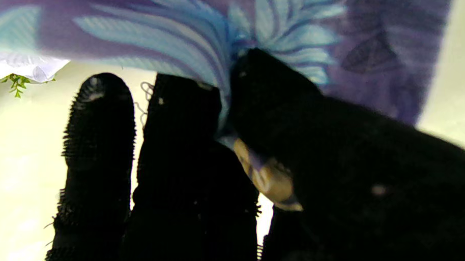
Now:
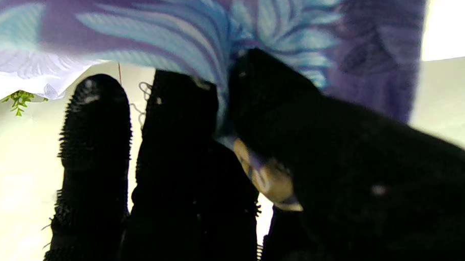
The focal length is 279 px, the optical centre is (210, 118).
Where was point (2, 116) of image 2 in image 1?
[1, 97]
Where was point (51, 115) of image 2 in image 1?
[50, 98]
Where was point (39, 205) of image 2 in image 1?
[41, 186]
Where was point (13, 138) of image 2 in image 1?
[13, 120]
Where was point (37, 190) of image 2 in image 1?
[37, 173]
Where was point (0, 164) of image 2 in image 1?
out of view
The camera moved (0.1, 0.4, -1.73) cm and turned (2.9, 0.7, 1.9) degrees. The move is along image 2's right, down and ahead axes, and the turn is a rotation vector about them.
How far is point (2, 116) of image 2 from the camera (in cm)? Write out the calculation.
In image 1: (1, 97)
Lens distortion: small
Corrected for the turn = (1, 97) rotated by (-2.9, -0.7, -1.9) degrees = (-4, 118)
Shift in x = -4 − 2 = -6 px, too small to triangulate
Depth by eye ≈ 57.3 cm
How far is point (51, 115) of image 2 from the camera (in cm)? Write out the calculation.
In image 1: (50, 98)
Lens distortion: small
Corrected for the turn = (50, 98) rotated by (-2.9, -0.7, -1.9) degrees = (45, 117)
Shift in x = 45 − 51 = -6 px, too small to triangulate
Depth by eye ≈ 58.3 cm
